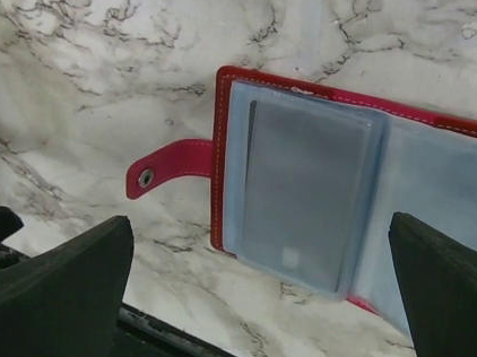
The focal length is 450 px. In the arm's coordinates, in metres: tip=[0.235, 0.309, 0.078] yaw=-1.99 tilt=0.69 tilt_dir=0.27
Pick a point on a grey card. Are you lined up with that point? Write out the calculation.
Grey card: at (303, 190)
Spot straight below the gripper: (321, 173)
Error right in the picture ≈ -0.008 m
Error up in the picture ≈ -0.010 m
Picture right, in the arm's axes = (cos(yaw), sin(yaw)) = (cos(-1.99), sin(-1.99)) = (-0.407, -0.913)
Picture up, in the arm's axes = (-sin(yaw), cos(yaw)) = (0.913, -0.407)
Move = error right × picture right + error up × picture up = -0.008 × (-0.407, -0.913) + (-0.010) × (0.913, -0.407) = (-0.006, 0.011) m
Target = tip + move = (0.235, 0.309) + (-0.006, 0.011) = (0.229, 0.320) m
Length of the move = √((-0.006)² + 0.011²) = 0.013 m
Lined up (within 0.02 m)? 0.013 < 0.02, so yes
